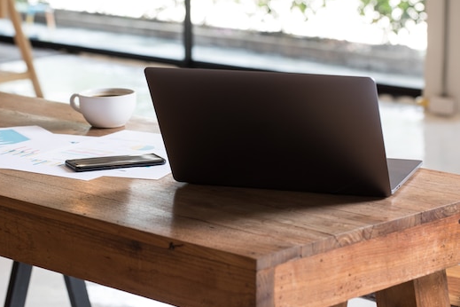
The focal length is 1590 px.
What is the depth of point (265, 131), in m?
2.17
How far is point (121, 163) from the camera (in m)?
2.36
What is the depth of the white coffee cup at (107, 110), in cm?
258.8
